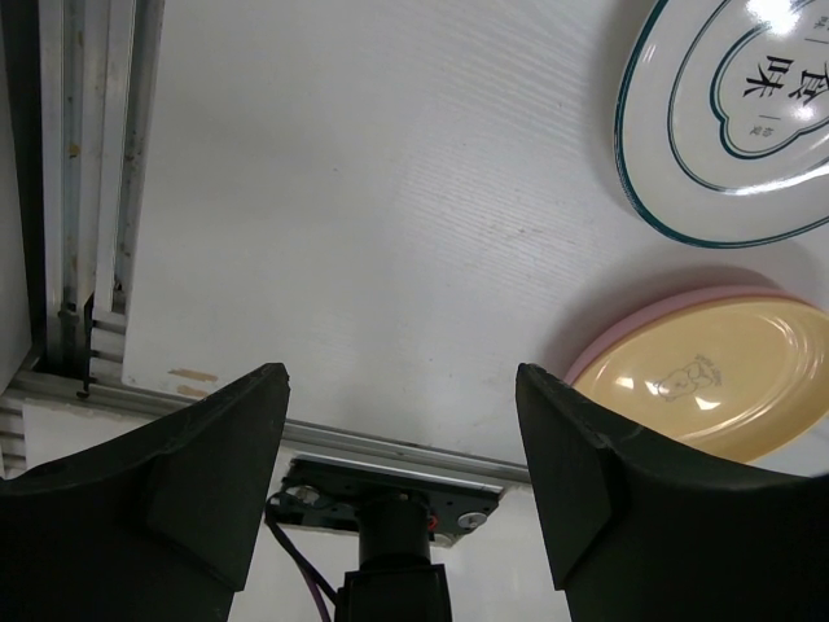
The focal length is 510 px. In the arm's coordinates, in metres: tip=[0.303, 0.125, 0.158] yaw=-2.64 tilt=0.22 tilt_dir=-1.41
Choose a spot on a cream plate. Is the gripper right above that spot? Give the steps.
Cream plate: pixel (723, 106)
Spot straight below the gripper: (385, 174)
Error right in the image: about 0.168 m
Error up in the image: about 0.031 m
Image right, in the arm's axes = (cos(yaw), sin(yaw)) = (cos(-2.64), sin(-2.64)) = (-0.877, -0.481)
Image up, in the arm's axes = (-sin(yaw), cos(yaw)) = (0.481, -0.877)
Move = error right * image right + error up * image up = 0.168 * (-0.877, -0.481) + 0.031 * (0.481, -0.877) = (-0.132, -0.108) m
New position = tip + move = (0.303, 0.125) + (-0.132, -0.108) = (0.171, 0.017) m
Distance to move = sqrt((-0.132)^2 + (-0.108)^2) = 0.171 m
Lined up (within 0.02 m)? 0.171 >= 0.02, so no
